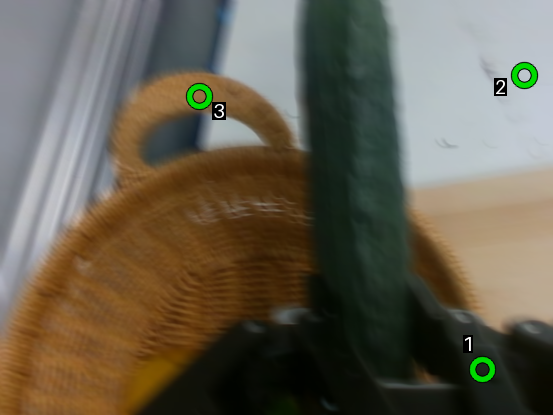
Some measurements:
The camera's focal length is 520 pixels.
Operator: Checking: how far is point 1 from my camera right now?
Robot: about 10.4 centimetres
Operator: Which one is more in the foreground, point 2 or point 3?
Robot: point 3
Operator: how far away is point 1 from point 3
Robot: about 20.8 centimetres
